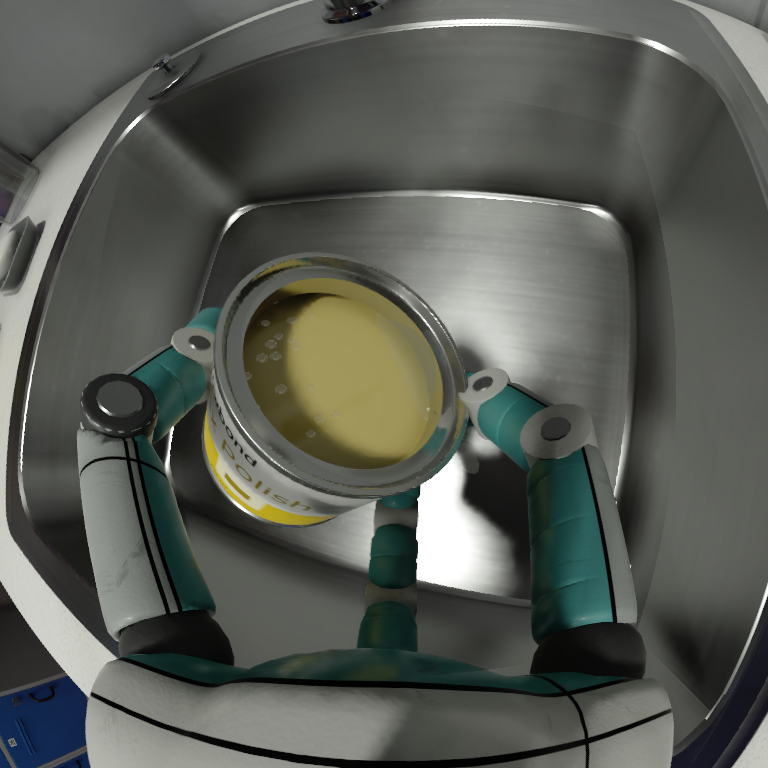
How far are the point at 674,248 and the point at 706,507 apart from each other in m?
0.166

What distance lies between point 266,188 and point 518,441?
384 mm

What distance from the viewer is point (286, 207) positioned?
36.6 cm

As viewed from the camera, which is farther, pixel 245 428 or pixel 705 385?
pixel 705 385

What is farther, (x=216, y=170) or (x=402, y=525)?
(x=216, y=170)

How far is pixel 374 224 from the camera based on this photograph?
1.082ft

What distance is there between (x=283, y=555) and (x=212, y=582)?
80 millimetres

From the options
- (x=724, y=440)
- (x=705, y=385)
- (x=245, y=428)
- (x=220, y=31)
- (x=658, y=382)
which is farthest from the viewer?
(x=220, y=31)

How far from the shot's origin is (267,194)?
0.363 m

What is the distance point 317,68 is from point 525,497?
351 mm

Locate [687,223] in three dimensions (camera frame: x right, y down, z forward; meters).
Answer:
(0.191, -0.101, 0.164)

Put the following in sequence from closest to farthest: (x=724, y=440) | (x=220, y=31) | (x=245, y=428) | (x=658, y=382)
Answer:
1. (x=245, y=428)
2. (x=724, y=440)
3. (x=658, y=382)
4. (x=220, y=31)

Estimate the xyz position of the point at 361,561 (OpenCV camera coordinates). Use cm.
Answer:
(-1.9, 14.6, 28.2)

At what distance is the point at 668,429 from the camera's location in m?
0.182

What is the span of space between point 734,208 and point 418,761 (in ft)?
0.753

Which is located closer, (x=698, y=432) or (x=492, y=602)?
(x=698, y=432)

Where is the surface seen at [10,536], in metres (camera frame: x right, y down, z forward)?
(-0.350, 0.143, 0.200)

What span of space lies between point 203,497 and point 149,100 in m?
0.401

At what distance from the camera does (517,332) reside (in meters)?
0.278

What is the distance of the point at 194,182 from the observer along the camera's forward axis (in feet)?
1.061

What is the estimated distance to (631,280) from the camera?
25.5 cm

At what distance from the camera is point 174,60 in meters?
0.241

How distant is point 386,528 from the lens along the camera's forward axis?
128 millimetres
